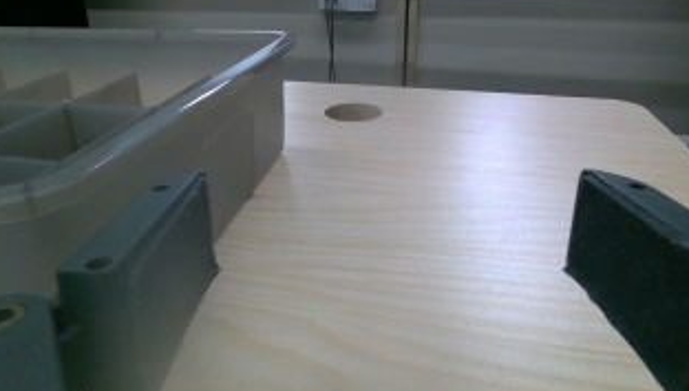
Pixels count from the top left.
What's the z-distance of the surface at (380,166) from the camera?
Roughly 31.5 cm.
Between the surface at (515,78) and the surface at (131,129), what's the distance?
Roughly 130.0 cm in a straight line.
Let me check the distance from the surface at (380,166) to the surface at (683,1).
Roughly 115.0 cm in a straight line.
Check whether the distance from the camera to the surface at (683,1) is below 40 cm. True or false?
False.
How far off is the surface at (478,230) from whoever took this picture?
Depth: 24.7 cm.
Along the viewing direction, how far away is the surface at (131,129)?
Its depth is about 15.3 cm.
